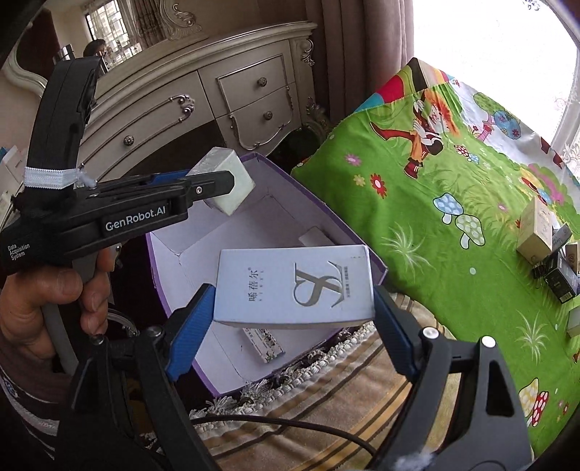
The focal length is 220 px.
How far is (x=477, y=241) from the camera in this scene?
23.2 centimetres

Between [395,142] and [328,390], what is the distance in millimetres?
362

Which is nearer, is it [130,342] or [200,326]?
[130,342]

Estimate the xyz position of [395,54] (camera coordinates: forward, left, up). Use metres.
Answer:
(0.423, -0.273, 0.459)

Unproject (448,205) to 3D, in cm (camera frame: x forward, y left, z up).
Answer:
(27.2, -23.0, 2.8)

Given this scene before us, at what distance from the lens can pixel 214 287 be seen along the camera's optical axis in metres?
0.110

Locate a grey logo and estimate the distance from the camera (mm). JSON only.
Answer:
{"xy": [294, 286], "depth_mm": 109}

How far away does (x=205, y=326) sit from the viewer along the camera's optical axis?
0.306 ft

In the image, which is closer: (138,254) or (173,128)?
(173,128)

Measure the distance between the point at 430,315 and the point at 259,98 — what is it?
0.618 m

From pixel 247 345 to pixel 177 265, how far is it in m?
0.200

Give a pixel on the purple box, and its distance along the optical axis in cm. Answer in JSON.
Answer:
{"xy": [326, 217], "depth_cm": 30.0}

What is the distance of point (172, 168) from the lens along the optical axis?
54.3 cm

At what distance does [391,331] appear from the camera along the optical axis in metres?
0.080

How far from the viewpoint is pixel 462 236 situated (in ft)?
0.785

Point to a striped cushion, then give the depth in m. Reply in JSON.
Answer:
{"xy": [326, 399], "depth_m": 0.121}

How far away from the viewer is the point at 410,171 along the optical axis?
31.8cm

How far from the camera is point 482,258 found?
0.218 meters

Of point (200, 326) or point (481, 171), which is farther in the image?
point (481, 171)

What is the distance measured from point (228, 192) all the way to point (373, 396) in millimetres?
188
